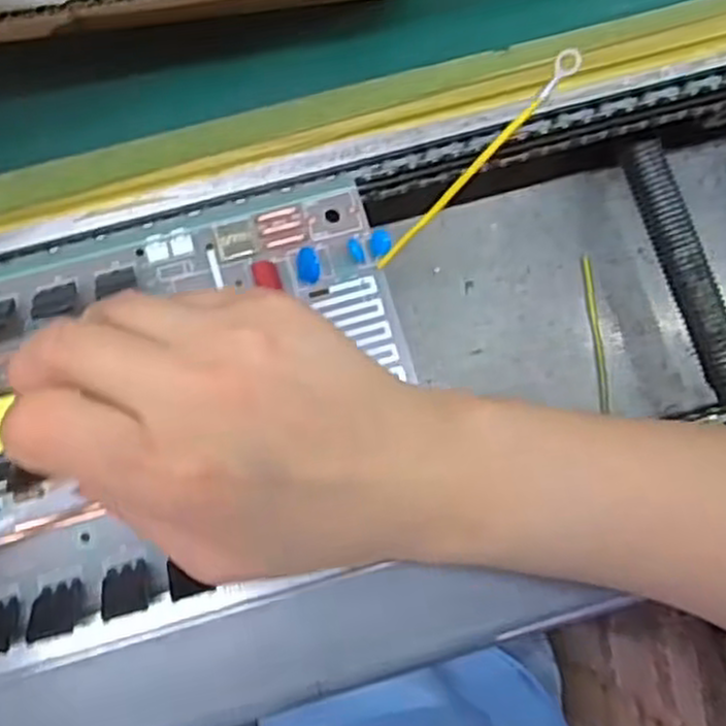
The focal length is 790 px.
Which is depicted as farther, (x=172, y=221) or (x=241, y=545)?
(x=172, y=221)

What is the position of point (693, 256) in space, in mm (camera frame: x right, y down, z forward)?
(154, -53, 403)

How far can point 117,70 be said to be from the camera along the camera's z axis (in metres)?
0.291

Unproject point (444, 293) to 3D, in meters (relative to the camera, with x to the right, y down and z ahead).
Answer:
(0.039, -0.038, 0.420)

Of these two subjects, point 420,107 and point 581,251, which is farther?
point 581,251

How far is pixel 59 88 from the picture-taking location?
0.928ft

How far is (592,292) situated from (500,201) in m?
0.067

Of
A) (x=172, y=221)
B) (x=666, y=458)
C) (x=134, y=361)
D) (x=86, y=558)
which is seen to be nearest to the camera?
(x=134, y=361)

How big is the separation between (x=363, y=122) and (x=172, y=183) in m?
0.078

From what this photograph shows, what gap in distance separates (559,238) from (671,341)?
78 millimetres

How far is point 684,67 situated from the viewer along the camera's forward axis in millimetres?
334

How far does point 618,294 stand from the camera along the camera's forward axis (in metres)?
0.437

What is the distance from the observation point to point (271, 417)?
0.661 feet

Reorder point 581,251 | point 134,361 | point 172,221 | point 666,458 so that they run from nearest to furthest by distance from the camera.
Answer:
point 134,361 < point 666,458 < point 172,221 < point 581,251

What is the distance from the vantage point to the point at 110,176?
0.284 m

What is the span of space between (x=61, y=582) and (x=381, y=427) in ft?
0.453

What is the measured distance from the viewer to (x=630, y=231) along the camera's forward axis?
1.455 ft

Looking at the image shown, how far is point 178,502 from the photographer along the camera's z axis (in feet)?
0.638

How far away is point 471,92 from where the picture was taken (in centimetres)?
31.1

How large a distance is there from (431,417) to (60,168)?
0.165m

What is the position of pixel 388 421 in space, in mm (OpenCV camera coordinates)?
(5, 15, 222)

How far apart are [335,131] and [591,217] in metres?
0.193

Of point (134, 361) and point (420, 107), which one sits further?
point (420, 107)
